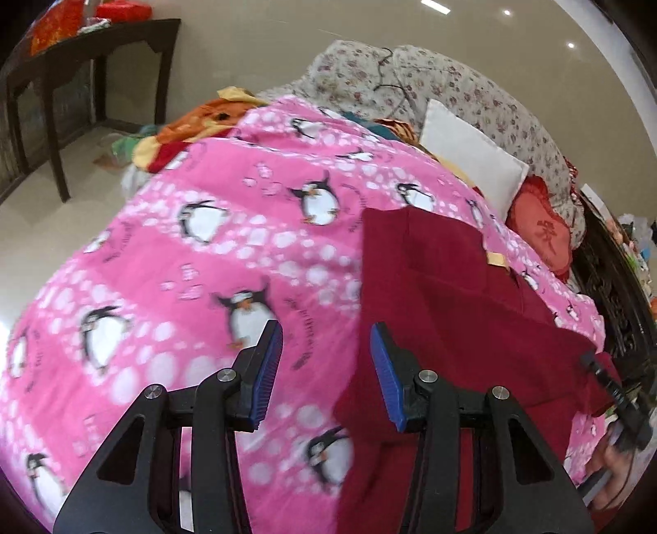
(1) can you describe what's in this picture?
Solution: a dark red garment lies on a pink blanket with penguins on it, with pillows behind, a dark table off to the left, and black grippers with blue pads in the foreground.
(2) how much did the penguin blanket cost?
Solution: the photo can't tell me what the blanket cost.
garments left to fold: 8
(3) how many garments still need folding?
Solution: there are 8 garments left to fold.
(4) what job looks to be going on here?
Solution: probably folding or handling clothing
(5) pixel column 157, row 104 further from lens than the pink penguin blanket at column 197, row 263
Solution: Yes.
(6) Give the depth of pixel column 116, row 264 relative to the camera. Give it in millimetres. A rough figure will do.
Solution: I'd say 162 mm.
